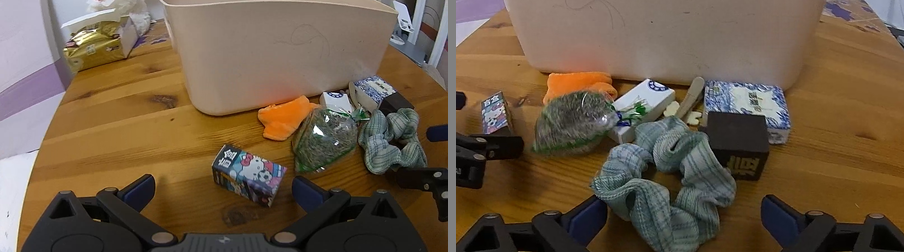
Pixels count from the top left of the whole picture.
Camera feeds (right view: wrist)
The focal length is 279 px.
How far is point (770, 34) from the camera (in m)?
0.178
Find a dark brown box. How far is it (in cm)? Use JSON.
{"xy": [737, 145], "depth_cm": 15.9}
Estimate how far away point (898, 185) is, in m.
0.174
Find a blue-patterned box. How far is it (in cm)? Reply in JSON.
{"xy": [745, 104], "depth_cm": 19.5}
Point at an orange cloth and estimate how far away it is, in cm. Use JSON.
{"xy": [578, 82], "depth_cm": 20.7}
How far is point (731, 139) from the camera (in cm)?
16.2
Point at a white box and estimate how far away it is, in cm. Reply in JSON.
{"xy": [656, 99], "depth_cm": 20.8}
